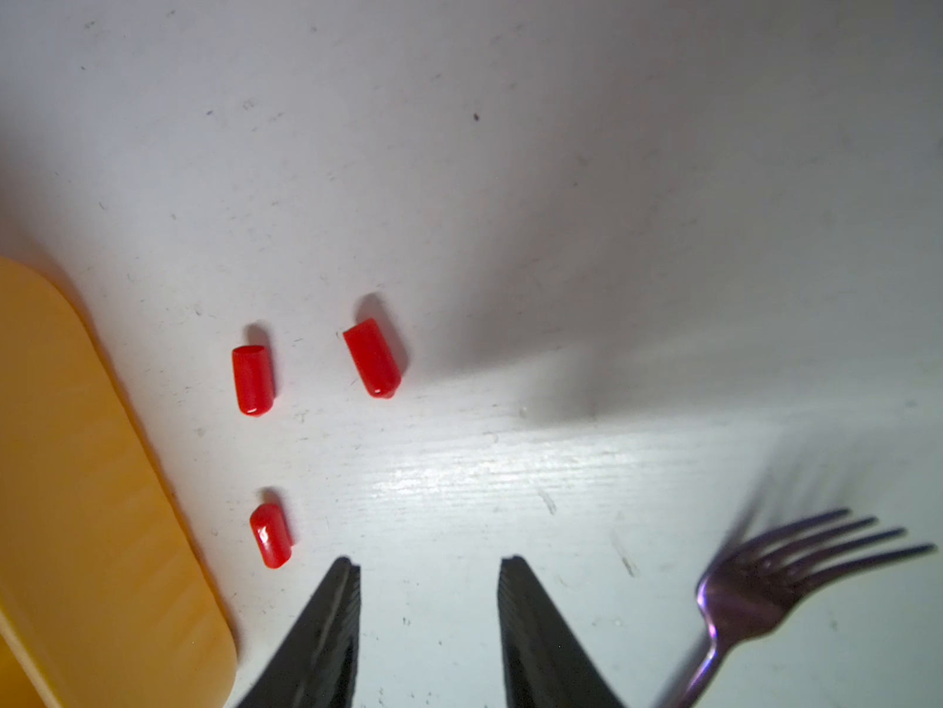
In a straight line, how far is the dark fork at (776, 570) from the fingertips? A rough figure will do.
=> 102 millimeters
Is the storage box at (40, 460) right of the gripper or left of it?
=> left
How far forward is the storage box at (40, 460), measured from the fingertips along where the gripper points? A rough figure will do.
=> 41 millimeters
